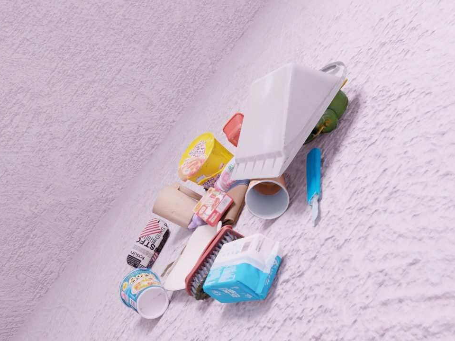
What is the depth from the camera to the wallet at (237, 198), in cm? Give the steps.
Edges: (239, 180), (229, 225)
True size across the view: about 10.4 cm
Apparent size = sqrt((239 - 229)^2 + (225 - 180)^2) = 46 px
Focal length: about 430 px
Depth = focal length * true size / apparent size = 430 * 10.4 / 46 = 97.2 cm
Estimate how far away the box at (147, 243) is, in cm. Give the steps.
Edges: (163, 221), (135, 268)
True size across the view: about 16.2 cm
Apparent size = sqrt((163 - 135)^2 + (268 - 221)^2) = 55 px
Depth = focal length * true size / apparent size = 430 * 16.2 / 55 = 126.7 cm
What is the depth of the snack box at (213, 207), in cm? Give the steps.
Edges: (223, 191), (202, 220)
True size across the view: about 8.1 cm
Apparent size = sqrt((223 - 202)^2 + (220 - 191)^2) = 36 px
Depth = focal length * true size / apparent size = 430 * 8.1 / 36 = 96.8 cm
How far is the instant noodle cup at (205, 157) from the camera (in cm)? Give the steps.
Edges: (212, 134), (181, 180)
True size across the view: about 14.5 cm
Apparent size = sqrt((212 - 181)^2 + (180 - 134)^2) = 55 px
Depth = focal length * true size / apparent size = 430 * 14.5 / 55 = 113.4 cm
